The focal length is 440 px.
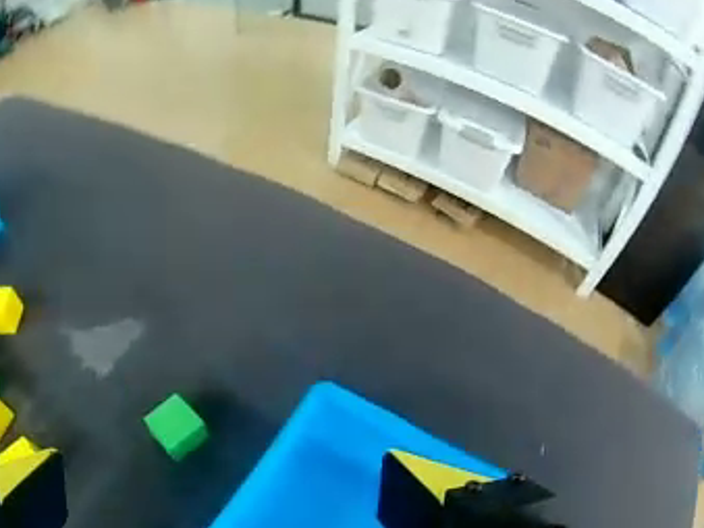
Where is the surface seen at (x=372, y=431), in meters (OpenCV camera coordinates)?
(0.015, 0.096, 0.243)

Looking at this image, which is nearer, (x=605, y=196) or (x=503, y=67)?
(x=503, y=67)

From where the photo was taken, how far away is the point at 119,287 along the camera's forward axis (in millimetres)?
349

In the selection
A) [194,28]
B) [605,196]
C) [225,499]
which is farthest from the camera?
[194,28]

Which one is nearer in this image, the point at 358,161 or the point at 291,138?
the point at 358,161

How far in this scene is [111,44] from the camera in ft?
8.186

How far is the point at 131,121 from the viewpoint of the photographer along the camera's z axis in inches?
70.85

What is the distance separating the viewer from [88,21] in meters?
2.932

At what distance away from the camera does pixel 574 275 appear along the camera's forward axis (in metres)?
1.513

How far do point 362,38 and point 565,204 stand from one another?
91.2 centimetres

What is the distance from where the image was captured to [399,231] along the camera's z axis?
5.006 feet

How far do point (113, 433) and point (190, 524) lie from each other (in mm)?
89

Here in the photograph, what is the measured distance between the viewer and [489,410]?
328mm

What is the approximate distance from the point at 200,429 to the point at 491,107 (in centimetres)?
149.6

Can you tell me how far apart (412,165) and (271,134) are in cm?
65.0

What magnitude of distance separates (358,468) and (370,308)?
0.141 metres

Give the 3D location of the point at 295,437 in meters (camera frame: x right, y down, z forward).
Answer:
(-0.028, 0.093, 0.223)

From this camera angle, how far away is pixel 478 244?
1540mm

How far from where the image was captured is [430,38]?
1256mm

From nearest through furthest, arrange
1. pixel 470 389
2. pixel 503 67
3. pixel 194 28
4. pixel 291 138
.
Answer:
pixel 470 389 < pixel 503 67 < pixel 291 138 < pixel 194 28

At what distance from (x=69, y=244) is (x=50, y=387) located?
16.4cm

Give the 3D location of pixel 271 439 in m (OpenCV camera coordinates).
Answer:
(-0.053, 0.122, 0.285)
